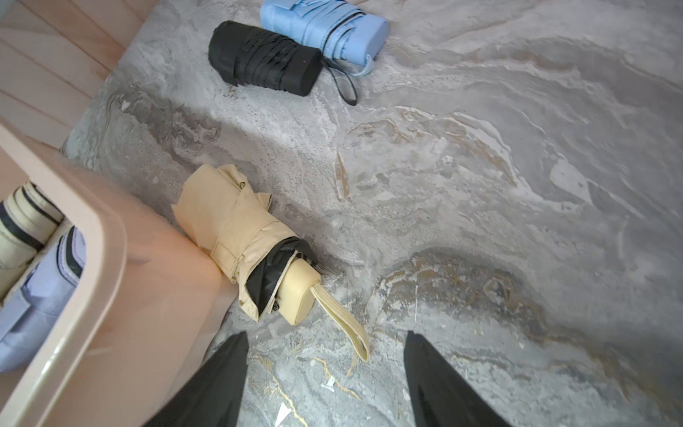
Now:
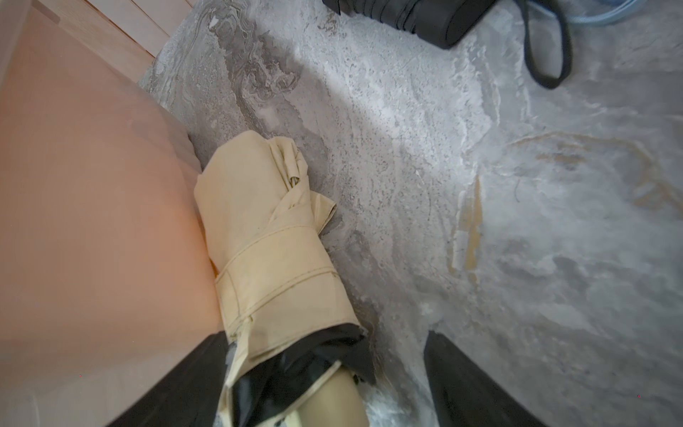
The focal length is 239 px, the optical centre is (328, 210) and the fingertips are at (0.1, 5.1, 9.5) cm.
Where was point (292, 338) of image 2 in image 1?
[268, 250]
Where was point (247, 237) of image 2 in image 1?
[226, 218]
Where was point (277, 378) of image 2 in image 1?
[268, 271]
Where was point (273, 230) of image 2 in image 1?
[240, 210]
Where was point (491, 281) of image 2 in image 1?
[357, 196]
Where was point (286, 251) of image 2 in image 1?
[252, 215]
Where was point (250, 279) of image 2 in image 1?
[235, 236]
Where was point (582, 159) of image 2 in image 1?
[373, 132]
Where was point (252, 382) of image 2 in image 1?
[255, 281]
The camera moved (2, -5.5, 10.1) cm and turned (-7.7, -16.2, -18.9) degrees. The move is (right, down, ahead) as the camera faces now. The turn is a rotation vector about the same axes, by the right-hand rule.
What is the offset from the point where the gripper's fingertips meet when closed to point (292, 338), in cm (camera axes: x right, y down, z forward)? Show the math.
Match in image 1: (268, 250)
Lens distortion: small
Without the rotation = (268, 250) rotated by (7.7, 16.2, 18.9) degrees = (332, 207)
Disparity in y = 207 - 338 = -131 px
Pixels from centre = 207 - 210 = -3 px
Depth = (focal length * move down - pixels from centre * move ahead) / disparity = (239 * (-5.5) - (-3) * 10.1) / (-131) = (-1314.5 - (-30.3)) / (-131) = -1284.2 / (-131) = 9.8 cm
Right of the camera ≈ -1.4 cm
Down from the camera ≈ 4.9 cm
Offset = (right, down, depth) - fingertips = (-1.4, 4.9, 9.8) - (0.1, 5.1, 9.5) = (-1.5, -0.2, 0.3) cm
Would the fingertips close on that exact spot? yes
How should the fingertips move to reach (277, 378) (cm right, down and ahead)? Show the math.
Match in image 1: (268, 271)
Lens distortion: small
Without the rotation = (268, 271) rotated by (7.7, 16.2, 18.9) degrees = (326, 226)
Disparity in y = 226 - 378 = -152 px
Pixels from centre = 226 - 210 = 16 px
Depth = (focal length * move down - pixels from centre * move ahead) / disparity = (239 * (-5.5) - 16 * 10.1) / (-152) = (-1314.5 - 161.6) / (-152) = -1476.1 / (-152) = 9.7 cm
Right of the camera ≈ -2.0 cm
Down from the camera ≈ 6.3 cm
Offset = (right, down, depth) - fingertips = (-2.0, 6.3, 9.7) - (0.1, 5.1, 9.5) = (-2.1, 1.2, 0.2) cm
Would the fingertips close on that exact spot? maybe
